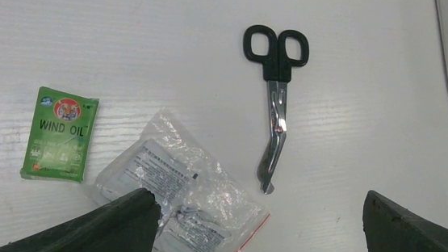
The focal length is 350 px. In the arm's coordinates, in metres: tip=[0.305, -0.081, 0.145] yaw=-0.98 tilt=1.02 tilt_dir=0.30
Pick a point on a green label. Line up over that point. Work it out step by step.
Green label: pixel (64, 111)
Where the gripper would land: (193, 186)
Gap right in the image: about -0.088 m
Gap up in the image: about 0.049 m
Image right, in the arm's axes = (cos(yaw), sin(yaw)) = (cos(-0.98), sin(-0.98)) = (0.557, -0.830)
Image up, in the arm's axes = (-sin(yaw), cos(yaw)) = (0.830, 0.557)
Move = gap right * image right + gap up * image up = -0.088 * (0.557, -0.830) + 0.049 * (0.830, 0.557) = (-0.008, 0.100) m
Target = tip + move = (0.305, -0.081) + (-0.008, 0.100) = (0.297, 0.019) m
Length of the move = sqrt((-0.008)^2 + 0.100^2) = 0.100 m
Lined up before moving (within 0.02 m)? 0.100 >= 0.02, so no
